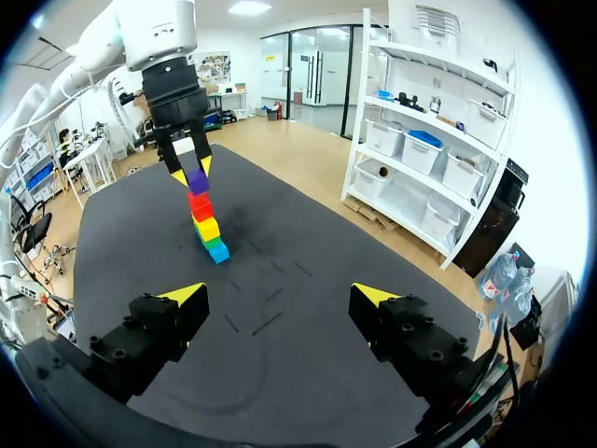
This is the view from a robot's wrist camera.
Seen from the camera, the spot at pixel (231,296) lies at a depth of 0.307 m.
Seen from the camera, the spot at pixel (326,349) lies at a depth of 0.242 m.
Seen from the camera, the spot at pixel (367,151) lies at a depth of 1.366 m.
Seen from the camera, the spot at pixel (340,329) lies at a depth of 0.266 m.
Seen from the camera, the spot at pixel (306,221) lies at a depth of 0.462 m.
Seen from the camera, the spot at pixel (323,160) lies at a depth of 2.494 m.
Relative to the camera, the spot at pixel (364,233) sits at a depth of 0.435 m.
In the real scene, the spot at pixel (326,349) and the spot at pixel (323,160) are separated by 2.483 m, point to point.
